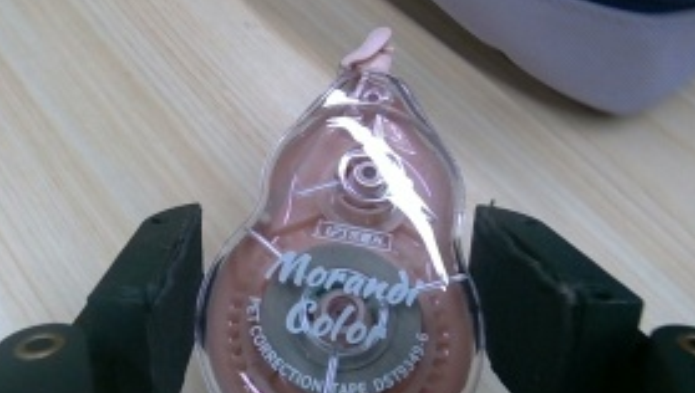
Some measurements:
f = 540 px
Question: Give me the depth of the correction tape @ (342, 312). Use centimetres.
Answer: Somewhere near 7.9 cm.

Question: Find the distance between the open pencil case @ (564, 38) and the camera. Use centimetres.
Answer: Approximately 15.0 cm.

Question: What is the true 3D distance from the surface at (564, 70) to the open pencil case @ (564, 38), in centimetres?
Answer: They're about 1.1 cm apart.

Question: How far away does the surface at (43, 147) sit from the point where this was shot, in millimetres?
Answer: The surface at (43, 147) sits about 143 mm away.

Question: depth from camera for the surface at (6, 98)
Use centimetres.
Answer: Approximately 14.9 cm.

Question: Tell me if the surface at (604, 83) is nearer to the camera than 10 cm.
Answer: nope

